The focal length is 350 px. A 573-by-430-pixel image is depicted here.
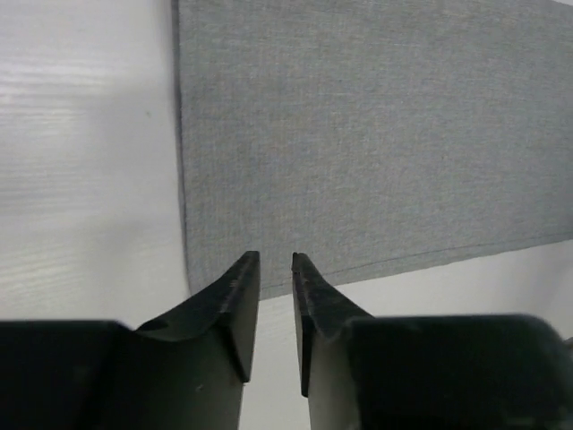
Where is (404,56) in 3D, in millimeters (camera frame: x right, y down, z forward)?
(90, -127, 271)

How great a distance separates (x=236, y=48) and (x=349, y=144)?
10.7 centimetres

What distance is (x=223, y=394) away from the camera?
0.077m

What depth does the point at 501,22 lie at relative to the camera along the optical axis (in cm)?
30.2

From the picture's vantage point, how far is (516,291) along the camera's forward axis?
0.426 m

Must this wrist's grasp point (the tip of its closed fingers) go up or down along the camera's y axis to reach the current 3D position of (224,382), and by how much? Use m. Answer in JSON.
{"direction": "down", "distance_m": 0.020}

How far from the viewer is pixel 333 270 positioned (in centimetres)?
29.3

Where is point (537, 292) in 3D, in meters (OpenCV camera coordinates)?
(0.322, 0.094, 0.448)

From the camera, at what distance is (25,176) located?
0.622 feet

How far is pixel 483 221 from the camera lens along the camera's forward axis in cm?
36.1

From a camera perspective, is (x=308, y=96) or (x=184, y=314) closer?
(x=184, y=314)

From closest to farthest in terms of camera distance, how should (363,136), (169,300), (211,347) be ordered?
(211,347) → (169,300) → (363,136)

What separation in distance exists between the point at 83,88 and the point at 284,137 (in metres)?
0.124

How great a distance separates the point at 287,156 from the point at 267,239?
63 mm

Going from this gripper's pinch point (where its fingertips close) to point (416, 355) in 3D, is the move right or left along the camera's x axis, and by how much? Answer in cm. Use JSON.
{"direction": "right", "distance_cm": 1.8}

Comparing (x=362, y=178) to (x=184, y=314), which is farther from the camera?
(x=362, y=178)

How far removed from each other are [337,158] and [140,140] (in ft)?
0.457

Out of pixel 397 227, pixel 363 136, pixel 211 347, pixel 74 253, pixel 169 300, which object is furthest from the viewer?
pixel 397 227

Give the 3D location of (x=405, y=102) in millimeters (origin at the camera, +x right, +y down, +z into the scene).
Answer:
(94, -95, 282)

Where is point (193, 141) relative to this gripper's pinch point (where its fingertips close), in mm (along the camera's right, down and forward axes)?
(-55, -66, 73)

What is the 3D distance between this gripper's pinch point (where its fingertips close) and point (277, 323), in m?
0.149

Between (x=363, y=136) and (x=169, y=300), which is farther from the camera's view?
(x=363, y=136)

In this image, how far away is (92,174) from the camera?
203mm

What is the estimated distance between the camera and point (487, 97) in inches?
12.53

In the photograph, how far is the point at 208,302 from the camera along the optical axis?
91mm
